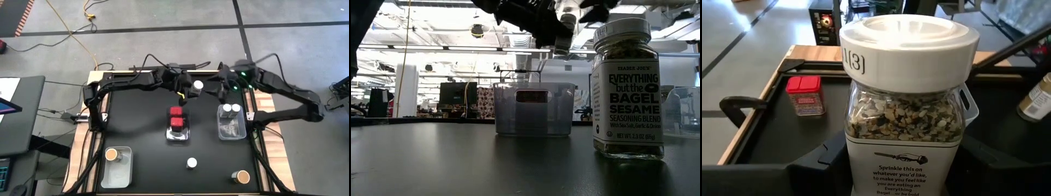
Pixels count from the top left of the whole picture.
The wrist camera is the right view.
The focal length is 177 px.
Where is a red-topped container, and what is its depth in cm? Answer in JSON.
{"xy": [804, 95], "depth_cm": 36.7}
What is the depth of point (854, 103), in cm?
6.4
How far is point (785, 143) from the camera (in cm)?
36.3
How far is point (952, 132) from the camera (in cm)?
6.0
